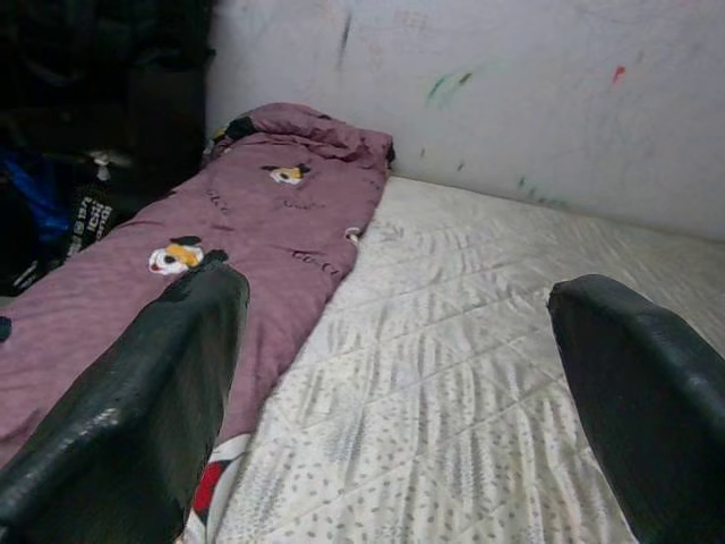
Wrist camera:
**farther from camera: point (451, 346) than point (133, 78)? (yes/no)**
No

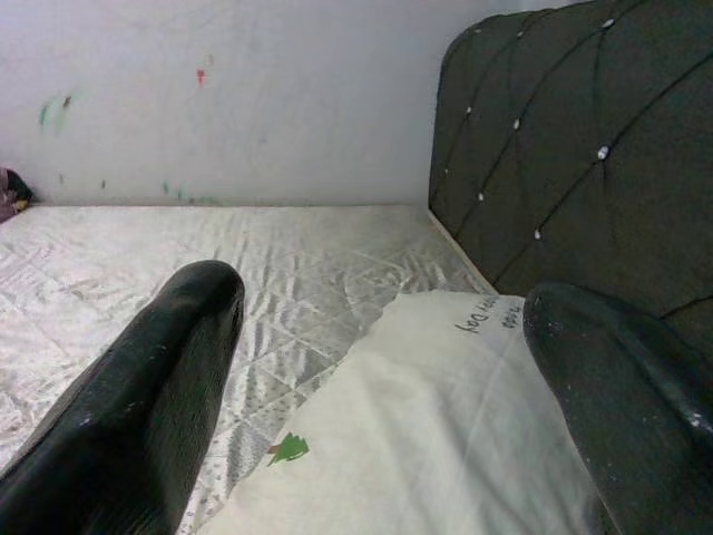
**farther from camera: point (580, 349) than point (410, 375)? (yes/no)**
No

